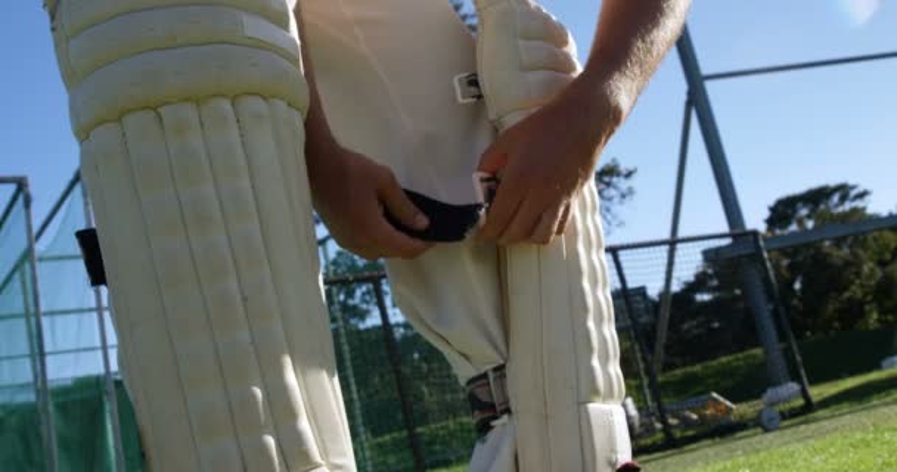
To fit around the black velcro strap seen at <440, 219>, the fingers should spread 0.04 metres.
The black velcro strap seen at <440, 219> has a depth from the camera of 1.36 metres.
